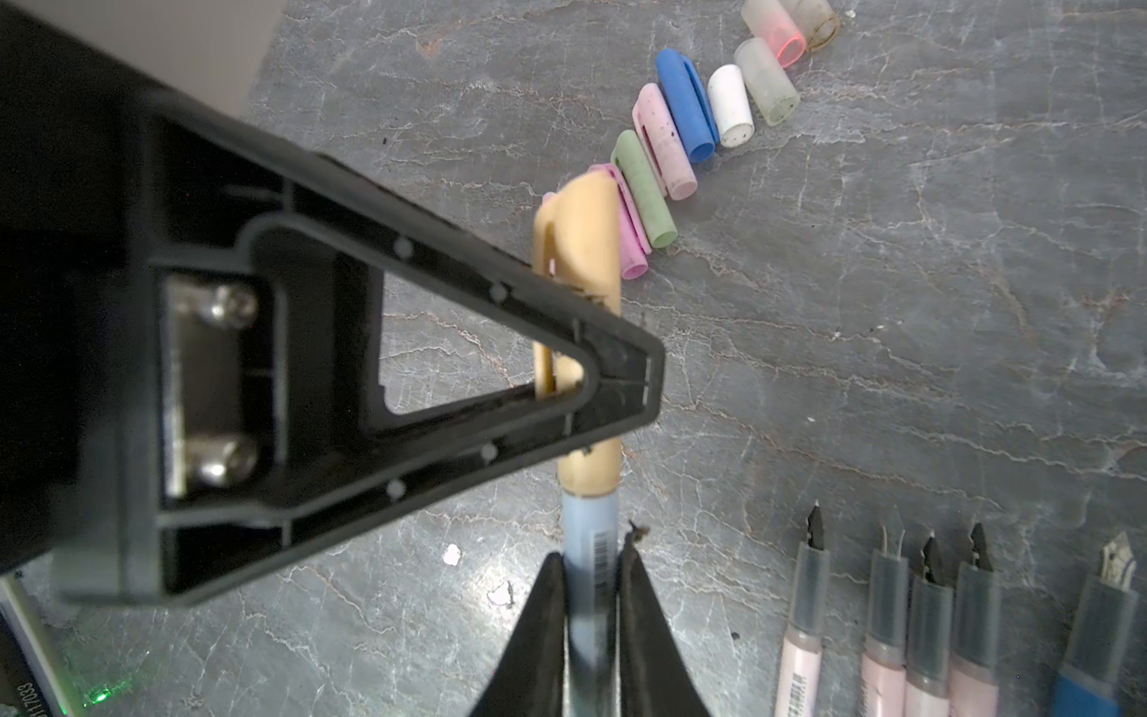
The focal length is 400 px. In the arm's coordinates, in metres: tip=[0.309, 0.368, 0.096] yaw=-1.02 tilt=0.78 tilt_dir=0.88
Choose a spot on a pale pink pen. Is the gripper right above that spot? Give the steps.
Pale pink pen: at (882, 663)
Where the gripper would land: (585, 579)
Error right in the picture ~ 0.080 m
Error up in the picture ~ -0.035 m
Picture right, in the arm's axes = (cos(yaw), sin(yaw)) = (cos(-1.02), sin(-1.02)) = (0.523, -0.852)
Picture up, in the arm's axes = (-sin(yaw), cos(yaw)) = (0.852, 0.523)
Move = error right * picture right + error up * picture up = 0.080 * (0.523, -0.852) + (-0.035) * (0.852, 0.523) = (0.012, -0.086) m
New position = tip + move = (0.309, 0.368) + (0.012, -0.086) = (0.321, 0.282) m
Length of the move = sqrt(0.012**2 + (-0.086)**2) = 0.087 m
Lined up (within 0.02 m)? 0.087 >= 0.02, so no
